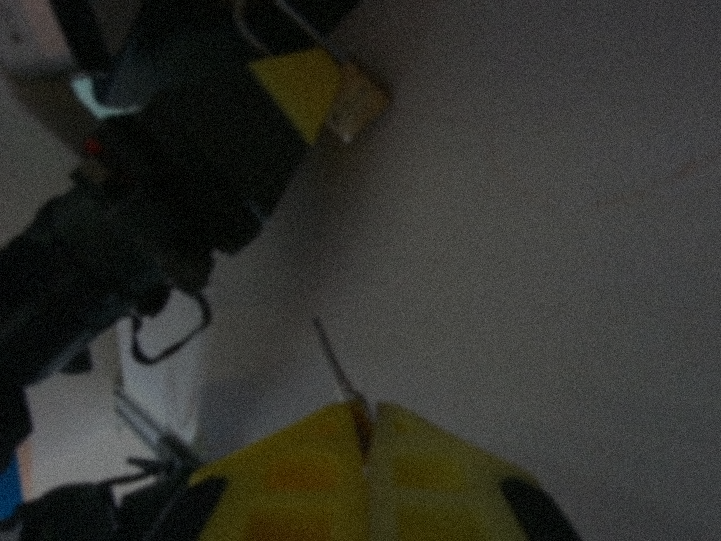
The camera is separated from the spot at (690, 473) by 127 millimeters.
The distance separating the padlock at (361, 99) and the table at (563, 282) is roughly 112 millimeters.
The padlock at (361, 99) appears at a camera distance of 191 millimeters.
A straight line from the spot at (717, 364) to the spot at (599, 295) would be 34 millimeters long.
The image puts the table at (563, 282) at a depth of 149 millimeters.
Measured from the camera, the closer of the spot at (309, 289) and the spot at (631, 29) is the spot at (631, 29).
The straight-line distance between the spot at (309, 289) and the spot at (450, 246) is 104 millimeters.
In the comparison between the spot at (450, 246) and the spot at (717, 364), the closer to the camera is the spot at (717, 364).
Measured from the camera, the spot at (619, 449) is 141 millimeters away.
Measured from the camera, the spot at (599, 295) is 140 millimeters away.
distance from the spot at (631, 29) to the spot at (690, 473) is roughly 130 millimeters
